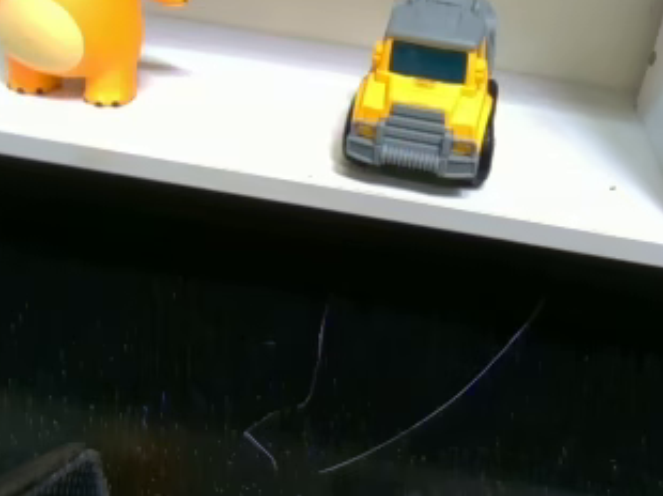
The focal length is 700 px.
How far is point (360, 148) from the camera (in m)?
0.292
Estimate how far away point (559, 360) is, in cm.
37.2
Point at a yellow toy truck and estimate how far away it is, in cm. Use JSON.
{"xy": [426, 82], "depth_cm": 28.5}
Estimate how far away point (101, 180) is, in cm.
47.5
